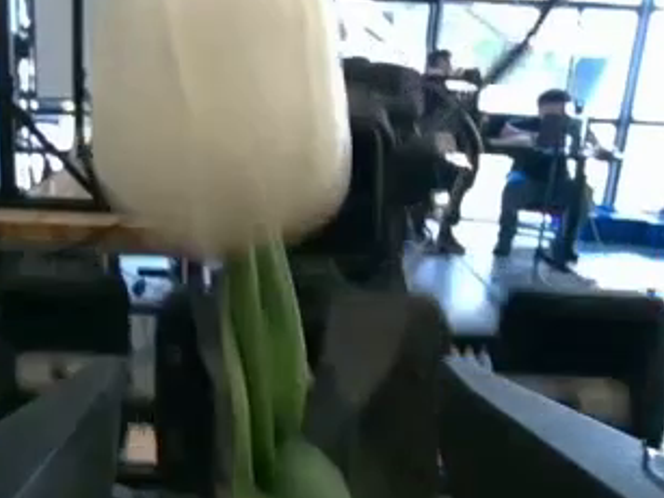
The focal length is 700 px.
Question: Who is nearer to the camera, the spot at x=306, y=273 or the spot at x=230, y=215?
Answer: The spot at x=230, y=215

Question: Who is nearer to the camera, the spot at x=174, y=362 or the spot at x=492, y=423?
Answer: The spot at x=492, y=423

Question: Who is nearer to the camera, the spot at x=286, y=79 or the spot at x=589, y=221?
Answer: The spot at x=286, y=79

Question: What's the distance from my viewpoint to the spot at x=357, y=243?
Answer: 20.5 centimetres

